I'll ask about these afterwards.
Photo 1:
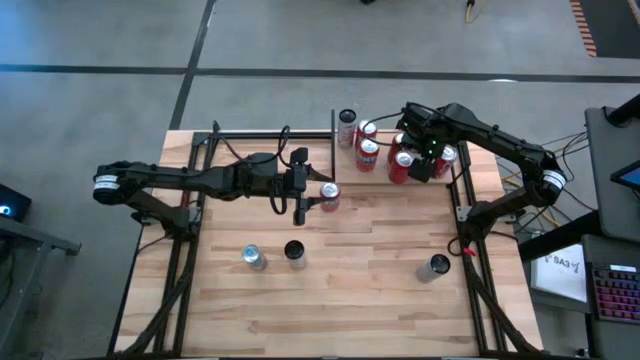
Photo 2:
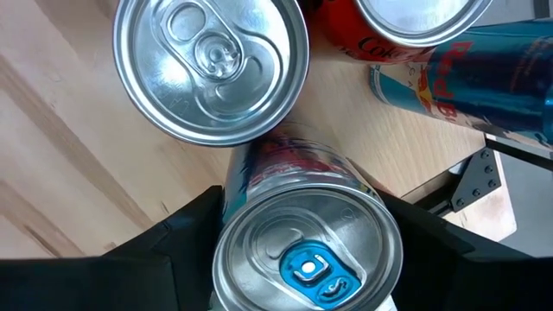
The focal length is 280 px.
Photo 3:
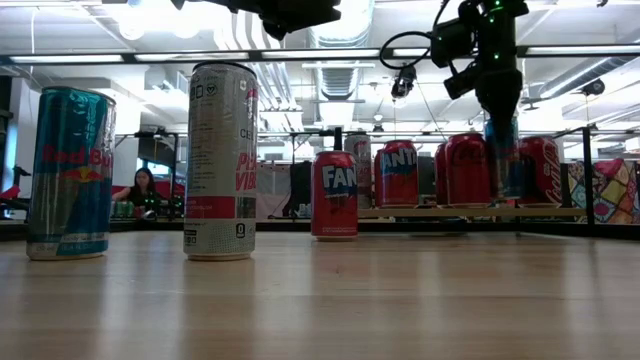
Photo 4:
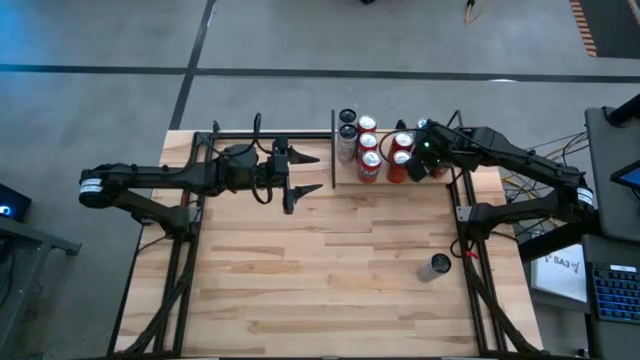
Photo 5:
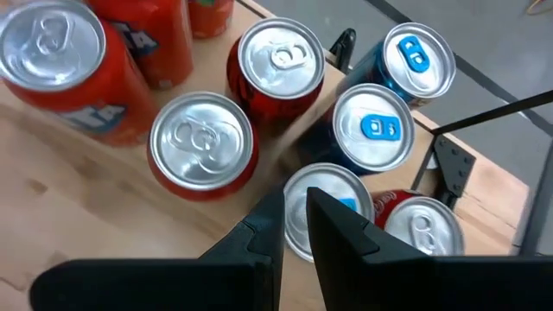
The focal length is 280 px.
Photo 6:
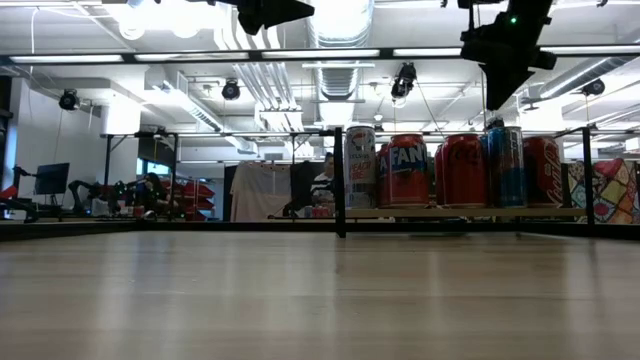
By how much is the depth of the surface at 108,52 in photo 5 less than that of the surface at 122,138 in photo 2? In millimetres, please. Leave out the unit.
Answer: 93
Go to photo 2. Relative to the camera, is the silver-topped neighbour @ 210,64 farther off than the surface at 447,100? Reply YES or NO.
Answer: NO.
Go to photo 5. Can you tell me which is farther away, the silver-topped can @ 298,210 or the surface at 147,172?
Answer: surface at 147,172
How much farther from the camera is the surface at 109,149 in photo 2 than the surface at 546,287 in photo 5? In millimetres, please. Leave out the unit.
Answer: 210
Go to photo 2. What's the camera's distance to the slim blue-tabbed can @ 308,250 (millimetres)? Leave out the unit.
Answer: 73
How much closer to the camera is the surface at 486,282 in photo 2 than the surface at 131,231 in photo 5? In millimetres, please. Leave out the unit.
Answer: 231
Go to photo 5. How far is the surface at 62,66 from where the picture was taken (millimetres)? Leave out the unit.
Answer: 142
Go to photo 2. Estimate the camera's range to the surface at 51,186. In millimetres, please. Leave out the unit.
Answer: 245
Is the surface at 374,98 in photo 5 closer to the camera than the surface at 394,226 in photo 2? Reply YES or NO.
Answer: NO.
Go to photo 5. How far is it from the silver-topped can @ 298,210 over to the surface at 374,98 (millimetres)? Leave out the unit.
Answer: 80
